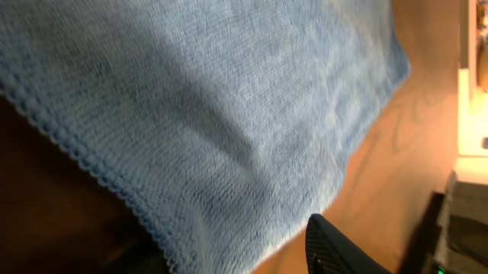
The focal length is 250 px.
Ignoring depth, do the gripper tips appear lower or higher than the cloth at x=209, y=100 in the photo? Lower.
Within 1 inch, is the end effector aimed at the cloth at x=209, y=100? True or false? False.
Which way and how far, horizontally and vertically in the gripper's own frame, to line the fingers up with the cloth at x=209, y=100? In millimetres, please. left: 14 and up: 42
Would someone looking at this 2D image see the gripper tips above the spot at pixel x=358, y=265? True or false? True.
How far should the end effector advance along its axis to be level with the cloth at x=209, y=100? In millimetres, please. 24
